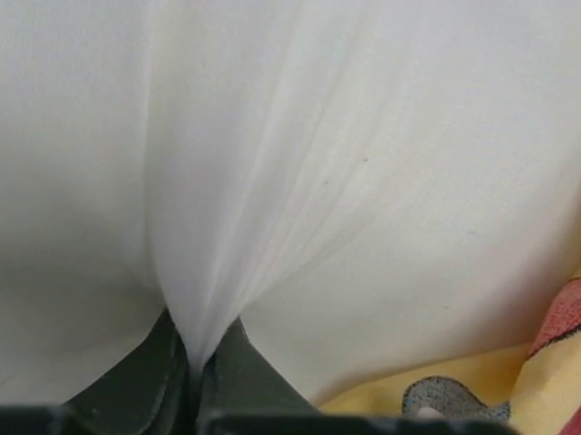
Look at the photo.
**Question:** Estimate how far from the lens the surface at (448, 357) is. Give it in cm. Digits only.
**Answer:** 15.5

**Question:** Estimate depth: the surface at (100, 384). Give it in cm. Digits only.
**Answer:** 8.2

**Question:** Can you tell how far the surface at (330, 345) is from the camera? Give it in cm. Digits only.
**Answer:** 14.3

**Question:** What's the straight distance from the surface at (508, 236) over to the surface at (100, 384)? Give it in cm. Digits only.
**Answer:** 11.6

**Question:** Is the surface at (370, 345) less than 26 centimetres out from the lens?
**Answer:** yep

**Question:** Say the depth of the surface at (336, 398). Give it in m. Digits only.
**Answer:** 0.145

